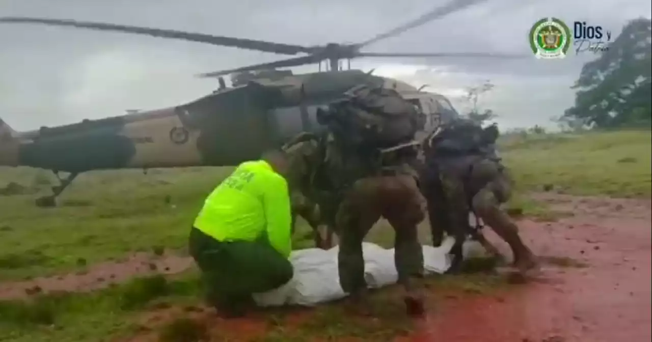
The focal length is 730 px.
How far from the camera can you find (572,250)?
285cm

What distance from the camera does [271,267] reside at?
9.30 ft

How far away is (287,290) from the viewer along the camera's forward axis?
2916 mm

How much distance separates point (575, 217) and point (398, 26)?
1.02 meters

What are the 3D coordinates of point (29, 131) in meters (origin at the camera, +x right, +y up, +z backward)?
(-1.10, 0.15, -2.70)

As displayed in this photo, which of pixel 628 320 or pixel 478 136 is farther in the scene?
pixel 478 136

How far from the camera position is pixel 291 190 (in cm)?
287

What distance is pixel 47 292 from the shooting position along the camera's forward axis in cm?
274

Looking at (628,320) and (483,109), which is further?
(483,109)

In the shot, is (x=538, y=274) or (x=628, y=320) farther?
(x=538, y=274)

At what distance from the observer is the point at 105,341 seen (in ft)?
8.70

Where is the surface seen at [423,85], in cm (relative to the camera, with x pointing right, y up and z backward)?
(38, 33, -286)

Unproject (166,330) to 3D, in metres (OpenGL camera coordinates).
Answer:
(-0.59, -0.59, -2.70)

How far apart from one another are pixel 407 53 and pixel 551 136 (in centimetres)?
64

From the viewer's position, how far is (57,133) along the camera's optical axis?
273 centimetres

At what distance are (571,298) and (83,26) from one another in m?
2.08

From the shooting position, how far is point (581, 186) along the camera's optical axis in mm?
2791

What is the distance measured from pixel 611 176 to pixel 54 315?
2114 millimetres

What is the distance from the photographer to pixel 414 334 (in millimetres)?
2729

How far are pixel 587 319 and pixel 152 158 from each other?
1.77m

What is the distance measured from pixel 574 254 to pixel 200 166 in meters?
1.51
